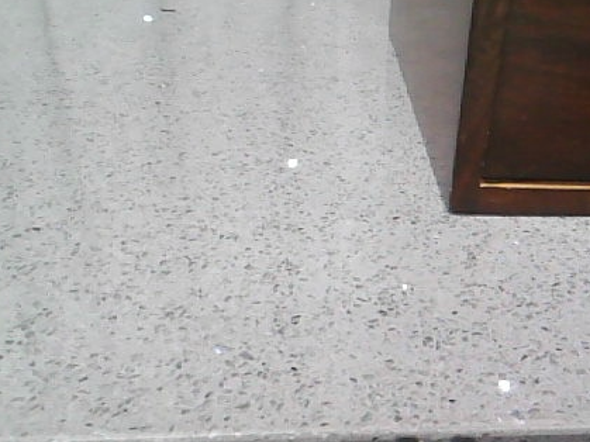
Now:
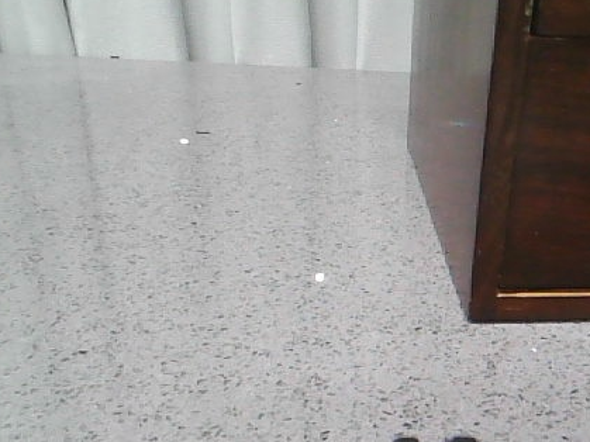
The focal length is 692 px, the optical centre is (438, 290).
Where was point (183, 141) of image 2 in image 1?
[147, 18]
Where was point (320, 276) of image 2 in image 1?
[293, 162]
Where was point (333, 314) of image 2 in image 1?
[306, 200]
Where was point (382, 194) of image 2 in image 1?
[361, 82]
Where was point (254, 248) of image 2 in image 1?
[222, 131]
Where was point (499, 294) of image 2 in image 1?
[482, 184]
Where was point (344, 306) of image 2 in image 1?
[318, 193]
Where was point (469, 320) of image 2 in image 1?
[450, 211]
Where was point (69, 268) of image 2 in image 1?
[22, 143]
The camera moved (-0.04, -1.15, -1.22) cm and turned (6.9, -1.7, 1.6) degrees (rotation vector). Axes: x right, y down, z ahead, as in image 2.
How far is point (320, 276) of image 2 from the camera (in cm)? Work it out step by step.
Match in image 1: (293, 162)
Lens distortion: small
Without the rotation = (293, 162) rotated by (-6.9, 1.7, -1.6) degrees = (314, 251)
Parallax in y = 251 - 276 = -25 px
Pixels from centre = 251 - 290 = -39 px
Depth = (focal length * move down - pixels from centre * move ahead) / parallax = (692 * (-1.15) - (-39) * (-1.22)) / (-25) = (-795.8 - 47.58) / (-25) = -843.38 / (-25) = 33.7 cm
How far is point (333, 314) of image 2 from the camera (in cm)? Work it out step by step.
Match in image 1: (306, 200)
Lens distortion: small
Without the rotation = (306, 200) rotated by (-6.9, 1.7, -1.6) degrees = (327, 287)
Parallax in y = 287 - 314 = -27 px
Pixels from centre = 287 - 290 = -3 px
Depth = (focal length * move down - pixels from centre * move ahead) / parallax = (692 * (-1.15) - (-3) * (-1.22)) / (-27) = (-795.8 - 3.66) / (-27) = -799.46 / (-27) = 29.6 cm
